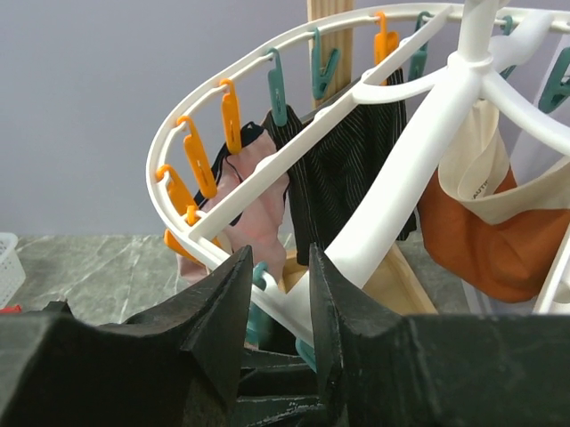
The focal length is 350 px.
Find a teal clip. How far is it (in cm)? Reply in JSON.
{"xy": [276, 75], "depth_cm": 35.0}
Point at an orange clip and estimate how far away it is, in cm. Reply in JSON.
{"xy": [230, 104], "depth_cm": 32.5}
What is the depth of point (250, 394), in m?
0.185
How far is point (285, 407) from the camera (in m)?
0.176
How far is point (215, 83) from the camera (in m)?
0.314
